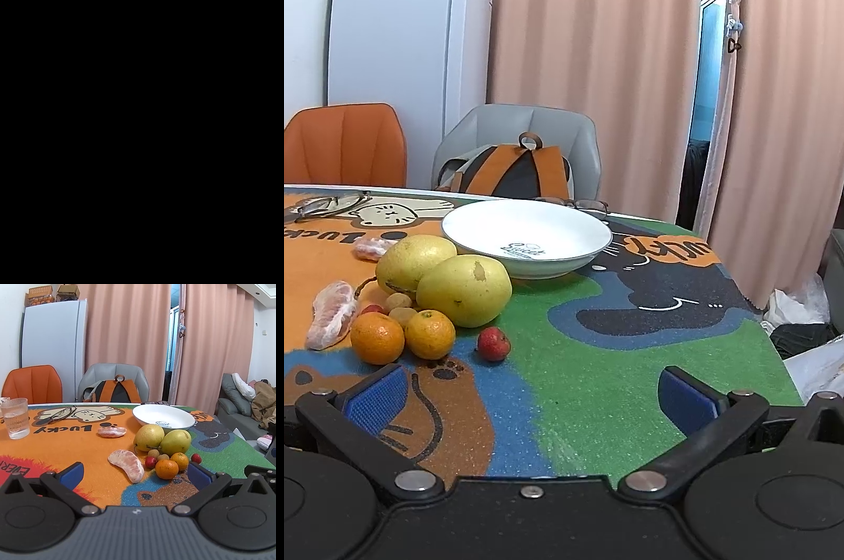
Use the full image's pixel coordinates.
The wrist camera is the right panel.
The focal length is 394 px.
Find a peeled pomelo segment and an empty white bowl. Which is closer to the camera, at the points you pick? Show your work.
Peeled pomelo segment: at (336, 314), depth ≈ 30.2 cm
Empty white bowl: at (526, 237), depth ≈ 51.3 cm
Depths: 30.2 < 51.3
Answer: peeled pomelo segment
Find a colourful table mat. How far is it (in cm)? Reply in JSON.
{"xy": [626, 326], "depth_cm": 35.7}
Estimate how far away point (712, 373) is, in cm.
29.8
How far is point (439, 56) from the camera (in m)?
1.13
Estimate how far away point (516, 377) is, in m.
0.28
